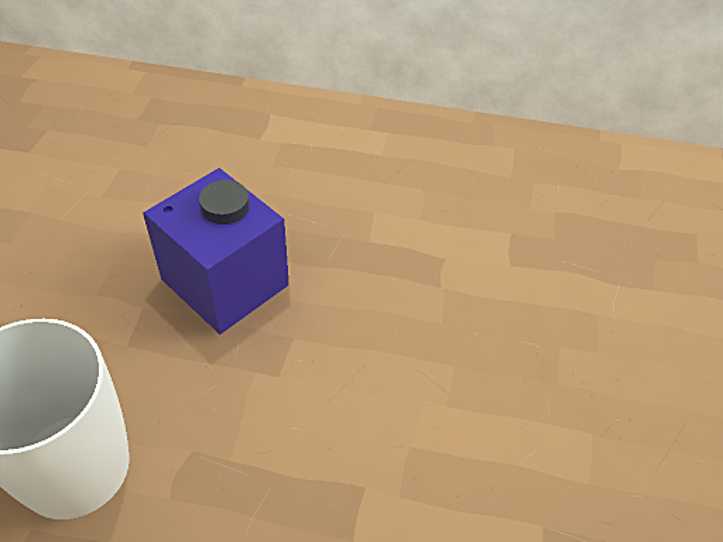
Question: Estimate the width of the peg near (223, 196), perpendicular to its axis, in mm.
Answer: 33 millimetres

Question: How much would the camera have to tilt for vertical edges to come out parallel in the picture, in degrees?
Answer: 50°

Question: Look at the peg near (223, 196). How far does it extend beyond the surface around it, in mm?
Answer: 10 millimetres

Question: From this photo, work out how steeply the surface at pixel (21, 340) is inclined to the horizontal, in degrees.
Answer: 89°

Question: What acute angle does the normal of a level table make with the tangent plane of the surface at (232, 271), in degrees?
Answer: 0°

